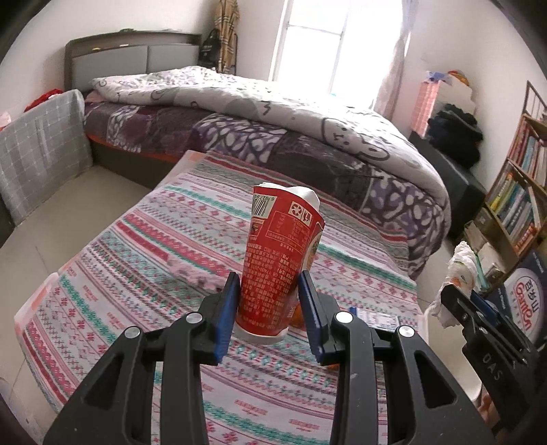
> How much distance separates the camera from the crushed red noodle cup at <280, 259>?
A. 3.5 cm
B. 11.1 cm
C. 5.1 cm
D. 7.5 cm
B
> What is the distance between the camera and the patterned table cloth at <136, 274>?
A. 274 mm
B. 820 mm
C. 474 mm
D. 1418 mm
A
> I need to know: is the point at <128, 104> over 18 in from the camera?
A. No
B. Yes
B
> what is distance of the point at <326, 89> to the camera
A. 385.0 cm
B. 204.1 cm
B
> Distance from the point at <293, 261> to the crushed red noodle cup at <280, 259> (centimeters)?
0.8 cm
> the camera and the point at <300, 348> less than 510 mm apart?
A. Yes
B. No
A
